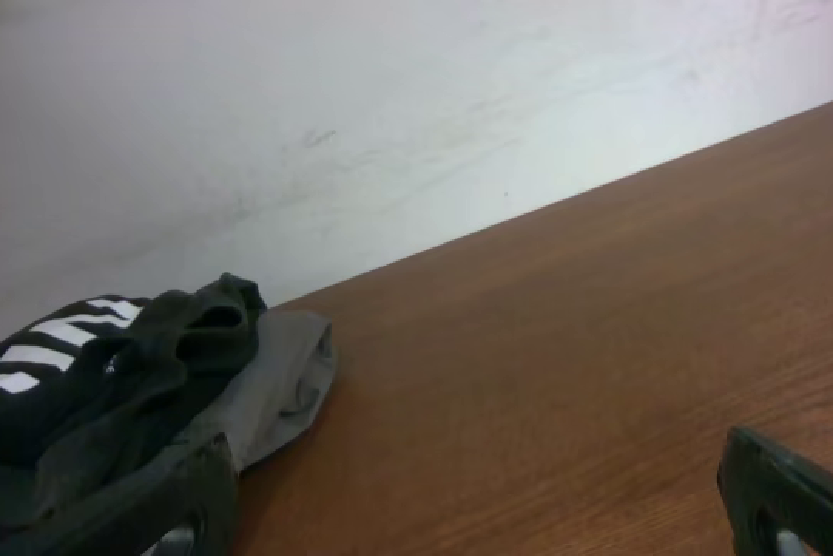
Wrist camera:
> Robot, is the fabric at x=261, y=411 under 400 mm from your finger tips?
yes
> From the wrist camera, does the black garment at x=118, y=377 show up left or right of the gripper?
Should be left.
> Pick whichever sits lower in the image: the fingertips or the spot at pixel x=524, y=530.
The spot at pixel x=524, y=530 is lower in the image.
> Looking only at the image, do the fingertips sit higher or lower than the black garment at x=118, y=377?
The fingertips are lower in the image.
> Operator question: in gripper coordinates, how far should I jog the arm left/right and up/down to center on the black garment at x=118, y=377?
The gripper should go 22.7 cm left and 11.9 cm down.
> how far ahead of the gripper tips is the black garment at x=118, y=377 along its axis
Estimated 18.0 cm.
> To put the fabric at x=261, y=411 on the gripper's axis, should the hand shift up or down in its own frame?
In the gripper's frame, pointing straight at the fabric at x=261, y=411 requires the gripper to move down.
